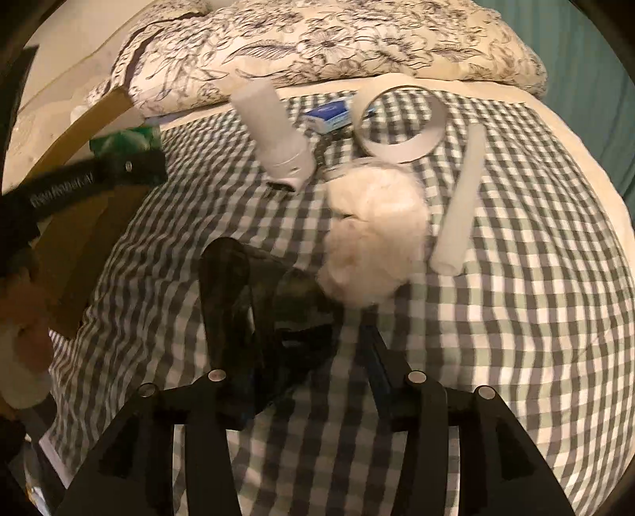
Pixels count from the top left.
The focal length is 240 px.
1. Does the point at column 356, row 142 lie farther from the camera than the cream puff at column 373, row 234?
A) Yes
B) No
A
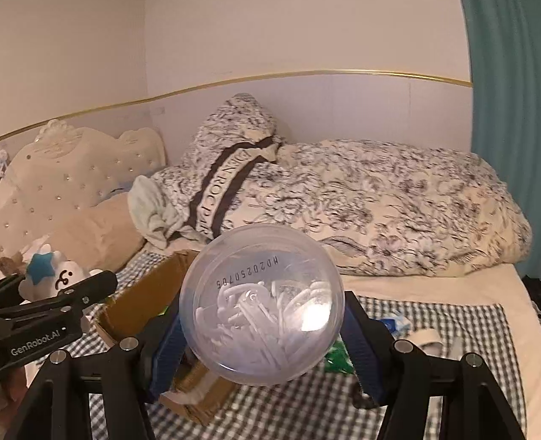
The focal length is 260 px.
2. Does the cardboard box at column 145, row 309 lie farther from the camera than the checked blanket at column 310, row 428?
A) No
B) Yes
B
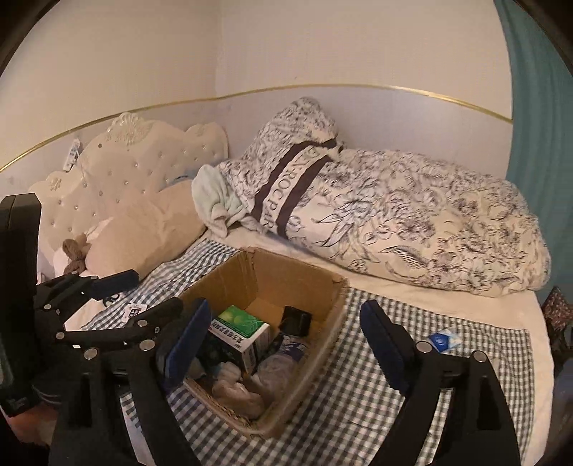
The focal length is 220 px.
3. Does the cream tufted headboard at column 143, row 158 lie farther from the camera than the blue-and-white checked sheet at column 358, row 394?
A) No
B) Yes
B
